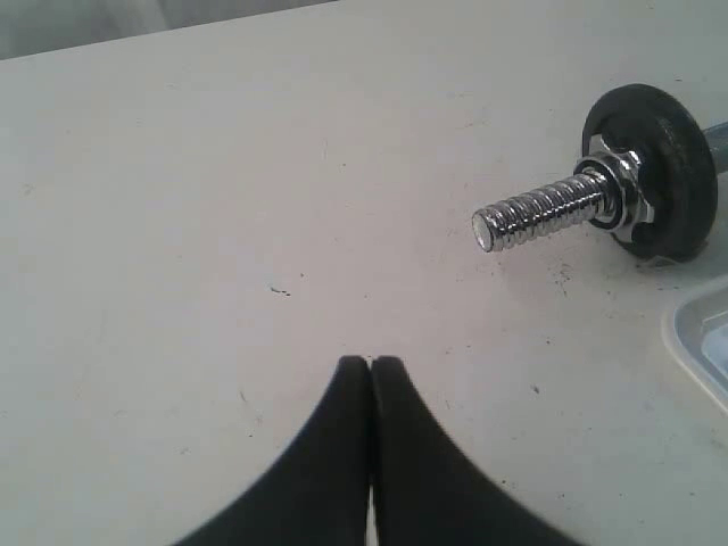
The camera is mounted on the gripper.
What distance separates the point at x=259, y=134 from the camera?
17.4 inches.
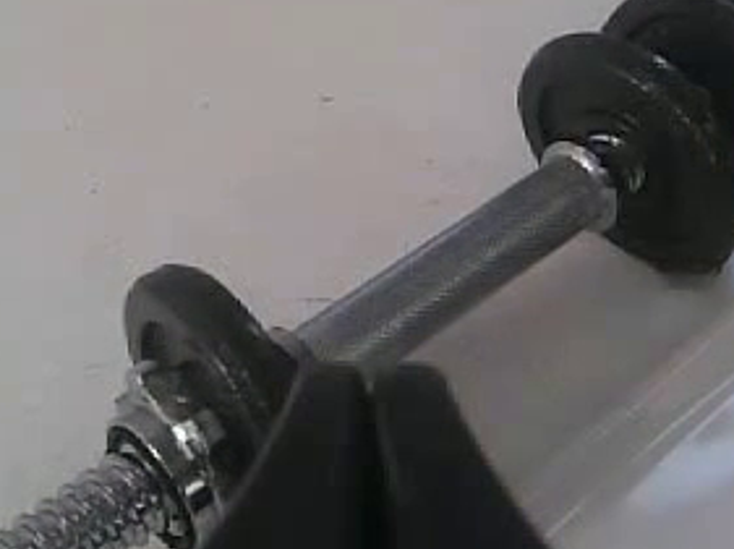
What distance separates the point at x=372, y=53 from the camera?
21.0 inches.
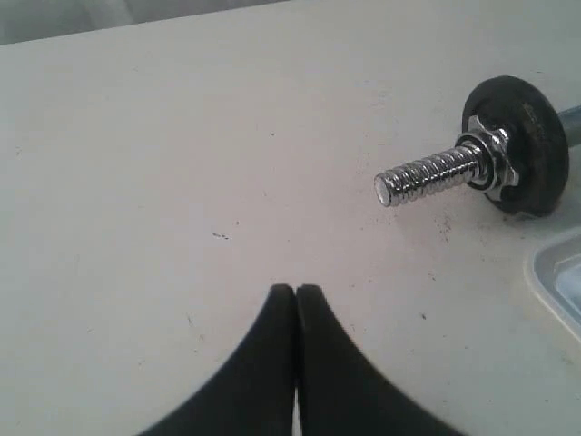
What distance separates the point at x=363, y=254 from the camera?
11.5 inches.
